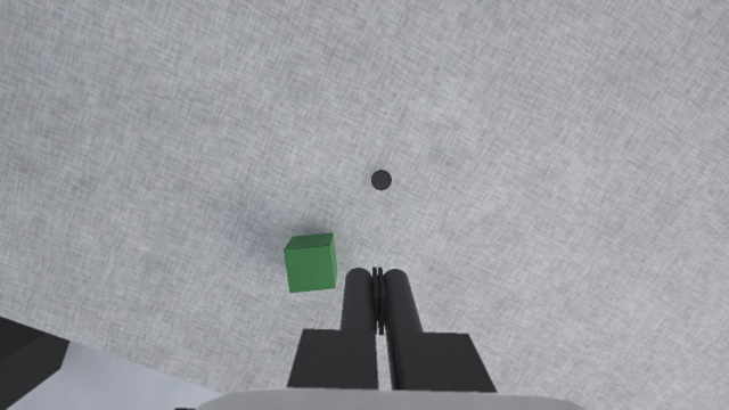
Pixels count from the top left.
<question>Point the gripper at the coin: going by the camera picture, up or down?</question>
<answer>up</answer>
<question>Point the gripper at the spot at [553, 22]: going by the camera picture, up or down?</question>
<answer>up</answer>
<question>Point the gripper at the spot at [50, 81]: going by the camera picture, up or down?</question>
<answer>up</answer>
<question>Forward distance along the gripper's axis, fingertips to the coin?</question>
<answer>12.4 cm</answer>
